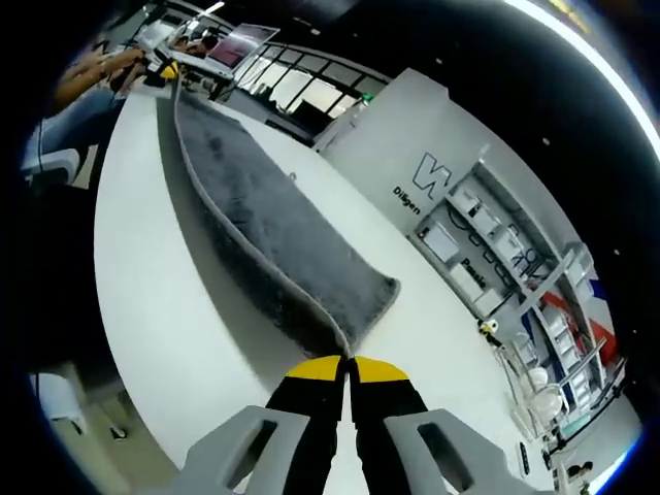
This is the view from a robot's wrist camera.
Pixel [401, 335] lies at roughly 0.30 m from the camera.
The distance from the camera to pixel [409, 217] is 2.70 m.
The vector from pixel [431, 361] to pixel [426, 320] has a length of 0.13 m.
Comparing how far pixel [431, 361] and pixel [495, 197] are from the camera, the farther is pixel [495, 197].
